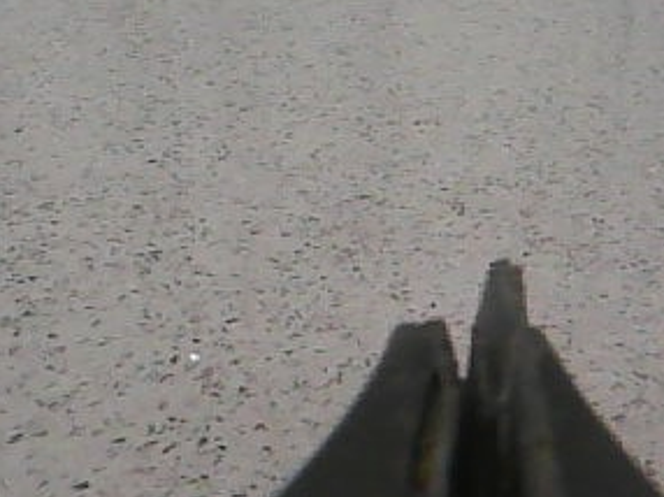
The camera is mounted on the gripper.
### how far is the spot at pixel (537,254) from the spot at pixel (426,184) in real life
Somewhere around 5.2 cm.

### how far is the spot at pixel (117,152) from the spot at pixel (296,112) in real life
Somewhere around 6.3 cm.

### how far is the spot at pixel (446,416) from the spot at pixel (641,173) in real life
Somewhere around 26.4 cm.

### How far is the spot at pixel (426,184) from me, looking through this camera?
It's 34.9 cm away.

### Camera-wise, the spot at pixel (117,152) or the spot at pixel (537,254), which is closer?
Going with the spot at pixel (537,254).

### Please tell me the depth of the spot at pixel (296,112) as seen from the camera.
I'd estimate 39.6 cm.

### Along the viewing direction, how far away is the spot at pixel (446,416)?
Close to 11.1 cm.

